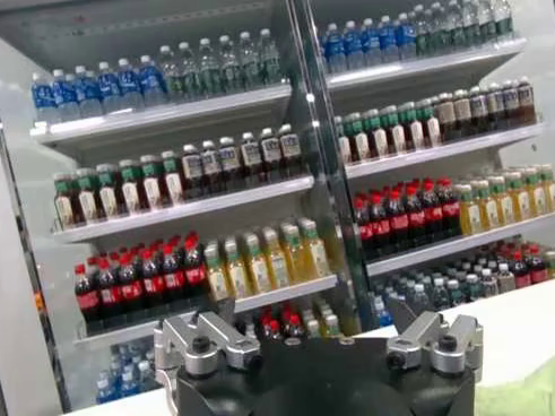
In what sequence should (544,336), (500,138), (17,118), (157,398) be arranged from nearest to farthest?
(544,336)
(157,398)
(17,118)
(500,138)

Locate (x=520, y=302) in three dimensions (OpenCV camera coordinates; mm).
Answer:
(392, 152, 581)

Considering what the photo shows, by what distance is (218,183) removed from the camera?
1.328 m

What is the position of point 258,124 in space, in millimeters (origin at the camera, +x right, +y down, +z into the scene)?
(-78, -345, 1564)

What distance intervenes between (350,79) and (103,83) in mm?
880

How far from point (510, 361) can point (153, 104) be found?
4.138 ft

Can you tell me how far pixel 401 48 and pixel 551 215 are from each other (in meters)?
0.874

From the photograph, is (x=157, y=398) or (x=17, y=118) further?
(x=17, y=118)

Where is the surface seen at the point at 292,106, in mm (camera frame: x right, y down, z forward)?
(56, -373, 1384)

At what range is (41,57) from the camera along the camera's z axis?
1.420m

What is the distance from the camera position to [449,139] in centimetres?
144.1

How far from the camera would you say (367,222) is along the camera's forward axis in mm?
1358

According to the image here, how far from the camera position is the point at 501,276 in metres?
1.385

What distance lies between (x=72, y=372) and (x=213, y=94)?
1.035 metres

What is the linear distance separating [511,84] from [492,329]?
4.303ft

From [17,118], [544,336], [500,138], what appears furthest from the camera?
[500,138]

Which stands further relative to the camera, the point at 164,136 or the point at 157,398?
the point at 164,136

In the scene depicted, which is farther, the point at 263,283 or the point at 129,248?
the point at 129,248

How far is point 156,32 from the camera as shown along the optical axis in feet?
4.674

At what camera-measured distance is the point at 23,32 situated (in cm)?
126.9

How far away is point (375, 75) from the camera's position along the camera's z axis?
143.1 centimetres

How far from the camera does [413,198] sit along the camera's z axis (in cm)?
139.1

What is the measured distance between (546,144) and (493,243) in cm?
46.5
